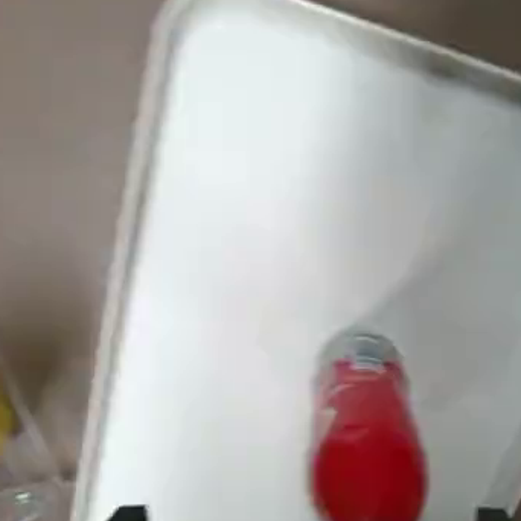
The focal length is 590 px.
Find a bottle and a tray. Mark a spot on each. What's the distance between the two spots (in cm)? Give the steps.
Bottle: at (369, 459), depth ≈ 24.9 cm
Tray: at (338, 172), depth ≈ 30.9 cm
Offset across the image ≈ 13.7 cm
Depth offset = 30.9 − 24.9 = 6.0 cm
Straight-line distance = √(offset across the image² + depth offset²) = √(13.7² + 6.0²) = 15.0 cm
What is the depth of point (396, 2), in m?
0.28
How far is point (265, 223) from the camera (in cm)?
31.8
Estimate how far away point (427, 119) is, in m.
0.30
